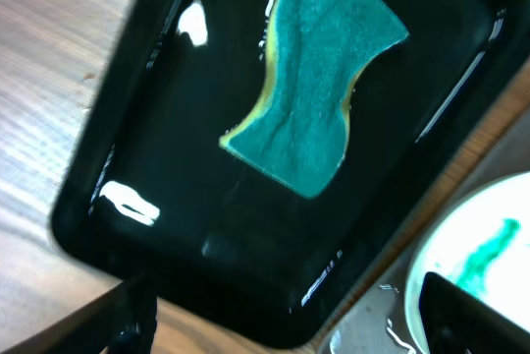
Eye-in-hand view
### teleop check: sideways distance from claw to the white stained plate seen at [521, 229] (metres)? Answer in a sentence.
Taken left-right from the claw, the white stained plate seen at [521, 229] is located 0.174 m right.

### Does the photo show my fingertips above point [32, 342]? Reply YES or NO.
YES.

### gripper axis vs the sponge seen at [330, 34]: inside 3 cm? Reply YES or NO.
NO.

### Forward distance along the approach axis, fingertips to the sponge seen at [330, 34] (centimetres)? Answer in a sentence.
The forward distance from the fingertips along the gripper's axis to the sponge seen at [330, 34] is 11.1 cm.

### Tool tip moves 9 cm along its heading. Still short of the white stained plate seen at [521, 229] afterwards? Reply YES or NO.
YES.

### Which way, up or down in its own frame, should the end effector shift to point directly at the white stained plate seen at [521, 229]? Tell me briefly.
You'd move down.

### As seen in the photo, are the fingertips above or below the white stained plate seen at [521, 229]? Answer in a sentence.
The fingertips appear below the white stained plate seen at [521, 229] in the photo.

